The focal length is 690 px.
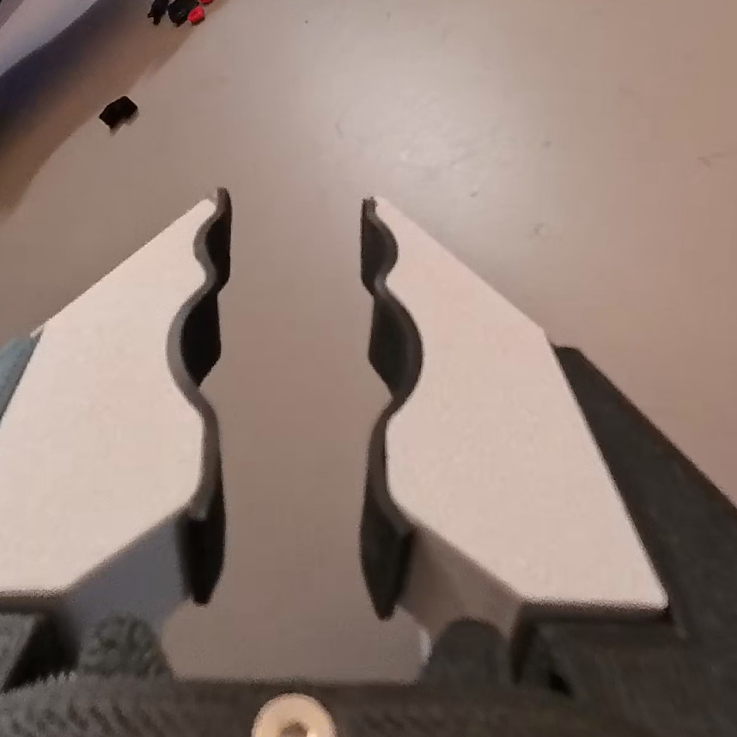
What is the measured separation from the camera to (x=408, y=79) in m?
0.237

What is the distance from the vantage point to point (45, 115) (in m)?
0.351

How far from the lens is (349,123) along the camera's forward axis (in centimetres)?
24.3

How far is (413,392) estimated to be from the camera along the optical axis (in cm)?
8.8

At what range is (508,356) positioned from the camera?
9.4 cm

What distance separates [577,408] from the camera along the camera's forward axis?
3.46 inches

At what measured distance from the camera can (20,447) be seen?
0.250 ft

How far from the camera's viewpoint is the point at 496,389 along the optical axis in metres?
0.089
